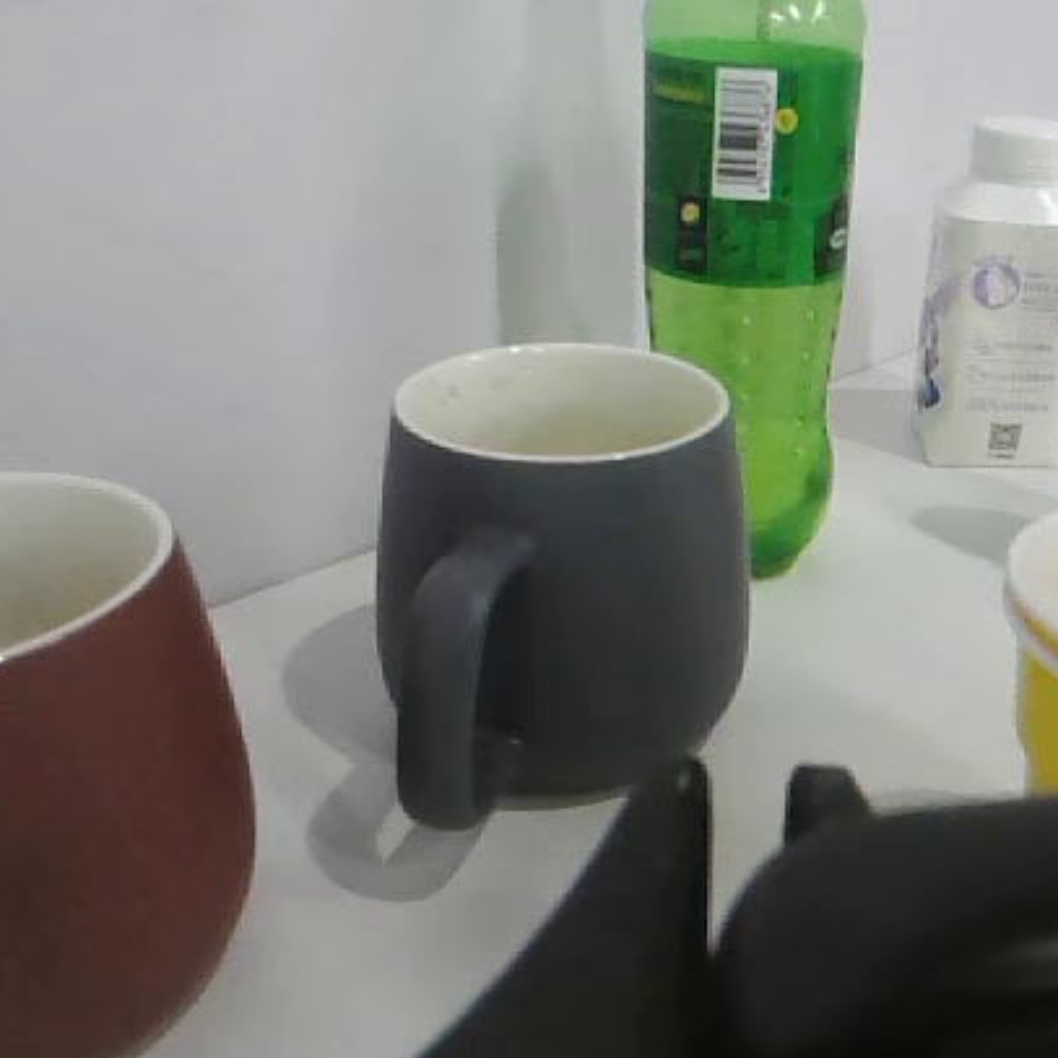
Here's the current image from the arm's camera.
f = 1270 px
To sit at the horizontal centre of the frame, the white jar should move left.
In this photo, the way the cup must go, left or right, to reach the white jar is right.
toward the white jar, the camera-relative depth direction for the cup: farther
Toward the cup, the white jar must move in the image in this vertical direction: down.
